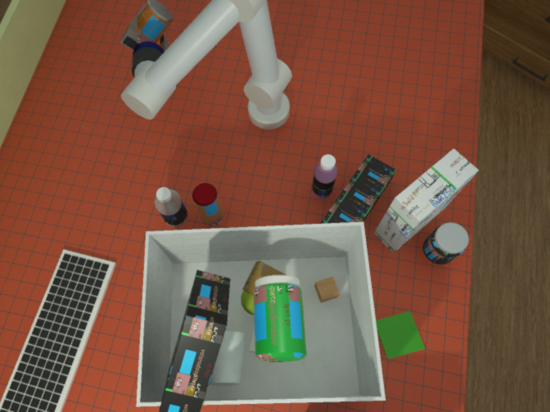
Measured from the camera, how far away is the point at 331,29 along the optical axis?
1.310 metres

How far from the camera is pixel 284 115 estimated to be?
1.172m

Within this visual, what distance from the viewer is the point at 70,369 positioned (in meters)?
0.974

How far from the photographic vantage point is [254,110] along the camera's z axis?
1177 mm

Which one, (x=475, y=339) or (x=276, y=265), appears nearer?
(x=276, y=265)

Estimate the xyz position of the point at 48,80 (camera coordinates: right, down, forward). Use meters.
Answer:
(-0.618, -0.343, 1.260)

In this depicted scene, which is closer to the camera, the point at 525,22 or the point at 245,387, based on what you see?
the point at 245,387

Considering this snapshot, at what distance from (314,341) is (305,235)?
24.6cm

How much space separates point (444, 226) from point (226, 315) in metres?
0.517

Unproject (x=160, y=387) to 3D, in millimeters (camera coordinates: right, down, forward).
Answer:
(-220, 349, 897)

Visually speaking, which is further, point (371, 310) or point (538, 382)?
point (538, 382)

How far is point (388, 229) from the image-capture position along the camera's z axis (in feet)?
3.322

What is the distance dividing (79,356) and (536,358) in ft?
5.179

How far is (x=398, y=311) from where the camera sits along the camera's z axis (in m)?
1.032

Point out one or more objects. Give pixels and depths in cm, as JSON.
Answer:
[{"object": "bottle", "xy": [171, 207], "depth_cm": 100.8}, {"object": "can", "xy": [208, 203], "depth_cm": 98.2}, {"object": "cube", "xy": [326, 289], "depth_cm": 100.6}, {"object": "jar", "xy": [445, 243], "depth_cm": 98.7}]

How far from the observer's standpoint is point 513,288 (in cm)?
186.0

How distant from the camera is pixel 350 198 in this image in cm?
105.1

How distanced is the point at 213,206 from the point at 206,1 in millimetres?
690
